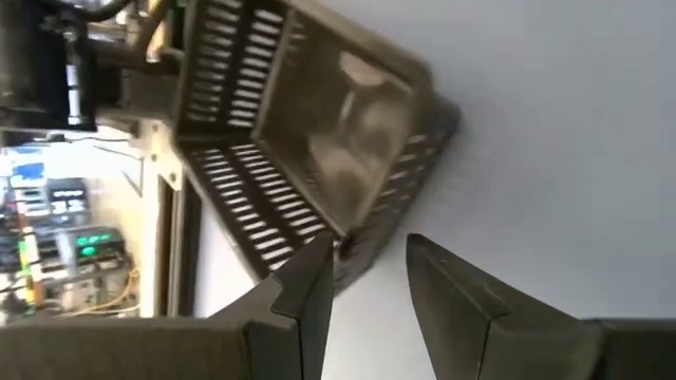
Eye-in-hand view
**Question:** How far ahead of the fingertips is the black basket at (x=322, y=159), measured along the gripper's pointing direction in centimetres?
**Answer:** Approx. 7.1 cm

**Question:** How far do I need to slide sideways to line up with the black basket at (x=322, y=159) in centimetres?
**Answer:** 2.0 cm to the left

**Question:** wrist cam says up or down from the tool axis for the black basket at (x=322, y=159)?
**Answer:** Up

